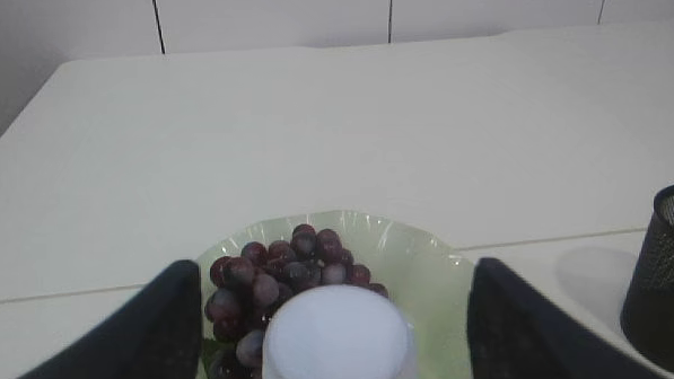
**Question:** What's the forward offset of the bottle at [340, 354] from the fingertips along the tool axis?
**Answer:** Approximately 0.011 m.

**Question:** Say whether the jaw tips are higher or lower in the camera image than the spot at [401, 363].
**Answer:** Higher.

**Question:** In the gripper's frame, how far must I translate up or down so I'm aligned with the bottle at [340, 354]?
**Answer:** 0.025 m down.

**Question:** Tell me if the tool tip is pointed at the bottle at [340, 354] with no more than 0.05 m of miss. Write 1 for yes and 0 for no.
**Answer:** 1

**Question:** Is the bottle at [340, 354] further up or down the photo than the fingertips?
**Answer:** Down.

